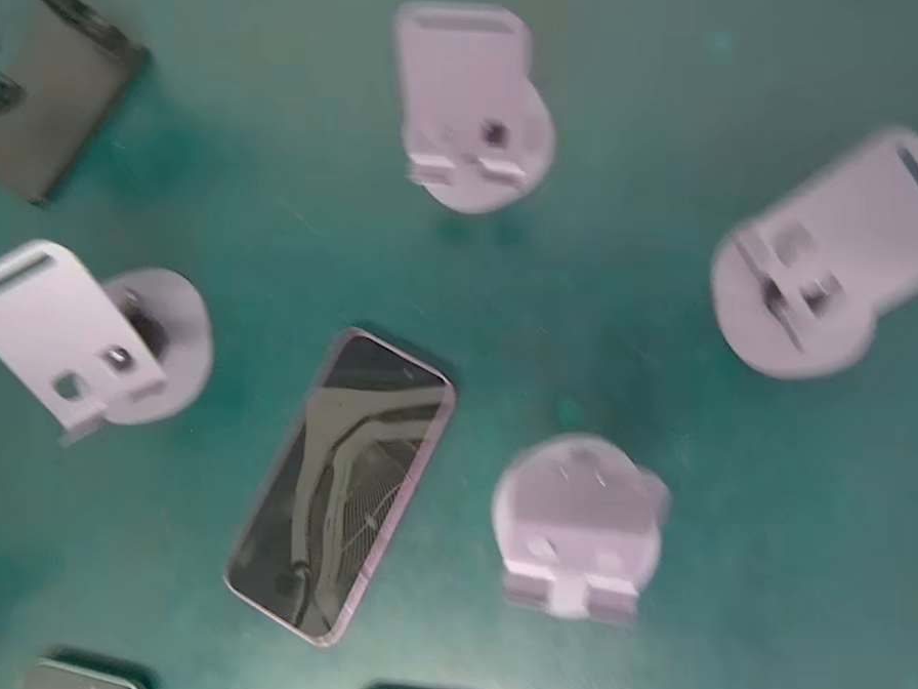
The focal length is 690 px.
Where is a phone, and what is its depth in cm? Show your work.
Pixel: (342, 480)
Edges: (280, 458), (400, 517)
Span in the image = √((400 - 280)² + (517 - 458)²) = 134 px
Physical span ≈ 7.4 cm
Distance from the camera = focal length · physical span / span in the image = 690 · 7.4 / 134 = 38.1 cm
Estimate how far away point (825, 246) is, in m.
0.307
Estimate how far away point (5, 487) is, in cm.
39.5
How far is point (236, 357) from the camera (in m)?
0.396
